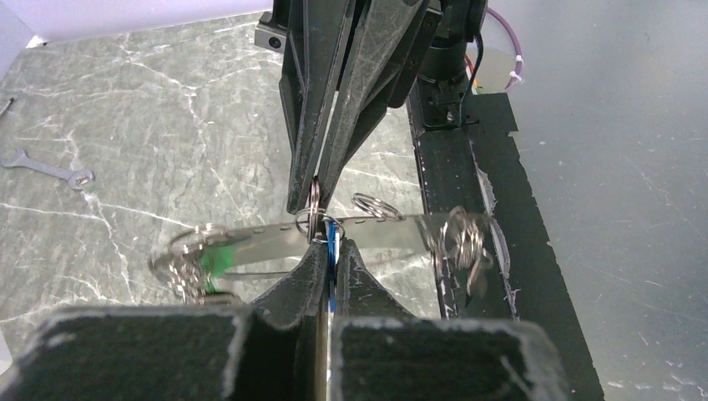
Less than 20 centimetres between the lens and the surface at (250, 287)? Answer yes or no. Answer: No
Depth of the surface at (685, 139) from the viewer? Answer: 40.2 centimetres
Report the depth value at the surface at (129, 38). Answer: 65.6 centimetres
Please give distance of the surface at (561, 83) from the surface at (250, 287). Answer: 45.6 centimetres
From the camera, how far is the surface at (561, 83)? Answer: 46.5 centimetres
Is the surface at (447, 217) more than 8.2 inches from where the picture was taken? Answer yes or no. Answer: Yes
